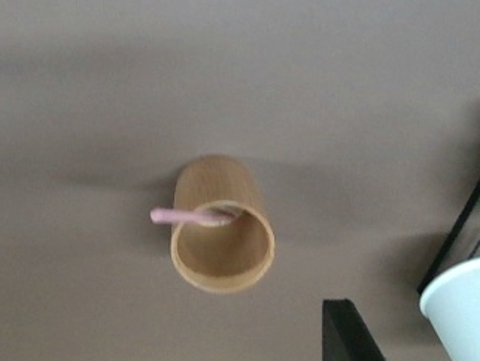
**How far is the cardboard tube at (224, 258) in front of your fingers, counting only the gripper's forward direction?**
32.8 cm

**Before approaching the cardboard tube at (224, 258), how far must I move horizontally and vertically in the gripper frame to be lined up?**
4.1 cm to the right, then 11.9 cm down

